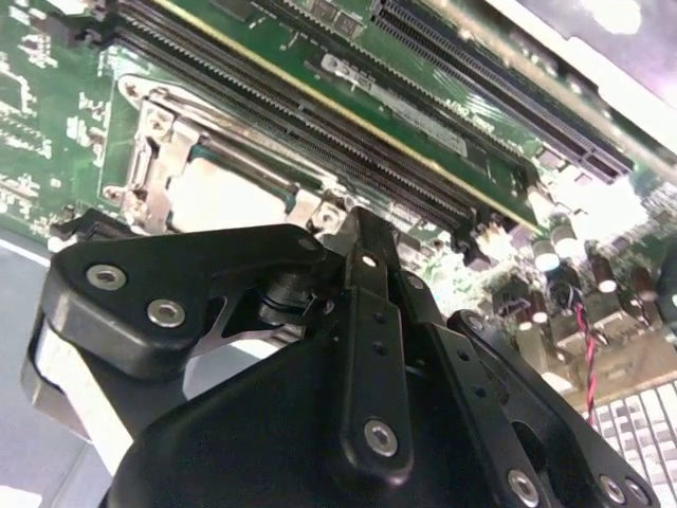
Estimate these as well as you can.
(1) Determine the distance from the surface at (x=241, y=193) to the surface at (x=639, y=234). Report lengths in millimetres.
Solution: 149 millimetres
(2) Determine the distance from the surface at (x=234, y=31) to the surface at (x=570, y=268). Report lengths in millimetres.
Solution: 148 millimetres
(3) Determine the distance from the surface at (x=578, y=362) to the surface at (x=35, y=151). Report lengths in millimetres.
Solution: 250 millimetres
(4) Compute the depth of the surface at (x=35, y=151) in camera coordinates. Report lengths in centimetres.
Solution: 17.4 centimetres
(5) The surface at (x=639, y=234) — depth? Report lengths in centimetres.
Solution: 15.2 centimetres
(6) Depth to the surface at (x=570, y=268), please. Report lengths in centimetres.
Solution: 16.7 centimetres
